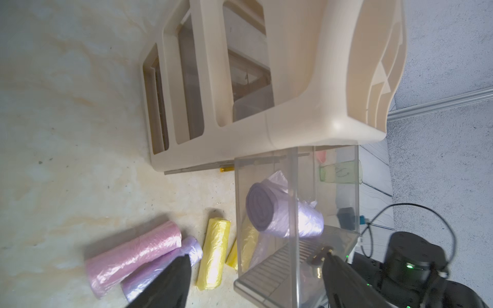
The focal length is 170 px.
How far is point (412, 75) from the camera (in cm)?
59.7
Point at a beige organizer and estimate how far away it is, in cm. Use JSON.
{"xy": [273, 75], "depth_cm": 10.7}
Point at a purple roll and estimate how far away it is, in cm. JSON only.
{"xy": [136, 282], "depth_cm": 20.3}
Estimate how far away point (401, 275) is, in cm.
25.8
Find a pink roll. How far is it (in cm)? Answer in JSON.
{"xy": [110, 266], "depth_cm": 18.7}
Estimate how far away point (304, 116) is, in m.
0.088
